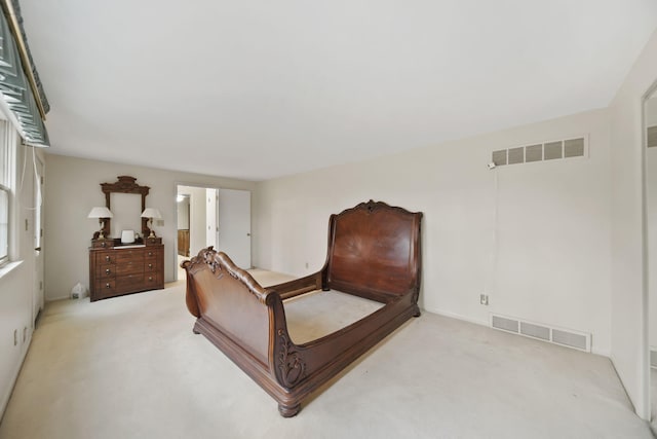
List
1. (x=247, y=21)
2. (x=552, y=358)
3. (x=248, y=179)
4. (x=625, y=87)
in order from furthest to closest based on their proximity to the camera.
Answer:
(x=248, y=179), (x=552, y=358), (x=625, y=87), (x=247, y=21)

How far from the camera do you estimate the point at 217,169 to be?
4406mm

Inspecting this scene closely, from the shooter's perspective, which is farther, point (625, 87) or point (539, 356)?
point (539, 356)

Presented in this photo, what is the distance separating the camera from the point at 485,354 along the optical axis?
2.12m

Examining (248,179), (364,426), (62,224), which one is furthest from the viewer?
(248,179)

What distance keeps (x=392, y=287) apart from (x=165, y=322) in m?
2.78

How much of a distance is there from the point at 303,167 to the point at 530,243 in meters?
3.35

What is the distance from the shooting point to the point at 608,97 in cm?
193

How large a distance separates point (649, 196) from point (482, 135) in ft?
5.05

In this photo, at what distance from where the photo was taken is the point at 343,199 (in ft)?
13.4

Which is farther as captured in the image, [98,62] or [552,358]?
[552,358]

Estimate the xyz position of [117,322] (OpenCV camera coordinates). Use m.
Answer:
(-2.38, 1.16, 2.70)

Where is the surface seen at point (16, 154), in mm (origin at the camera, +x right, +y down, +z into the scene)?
(-2667, -554, 2047)

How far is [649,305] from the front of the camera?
142 cm

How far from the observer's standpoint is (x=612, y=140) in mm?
2033

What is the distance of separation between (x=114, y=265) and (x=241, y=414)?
340 centimetres

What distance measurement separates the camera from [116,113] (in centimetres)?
210

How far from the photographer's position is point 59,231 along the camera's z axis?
348 cm

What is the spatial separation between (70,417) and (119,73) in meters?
2.12

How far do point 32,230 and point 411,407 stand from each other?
3.94 meters

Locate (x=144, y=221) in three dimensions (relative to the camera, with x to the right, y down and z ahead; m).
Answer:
(-3.18, 0.04, 4.12)

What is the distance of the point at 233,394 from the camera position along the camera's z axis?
1633 millimetres

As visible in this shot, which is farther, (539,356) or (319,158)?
(319,158)
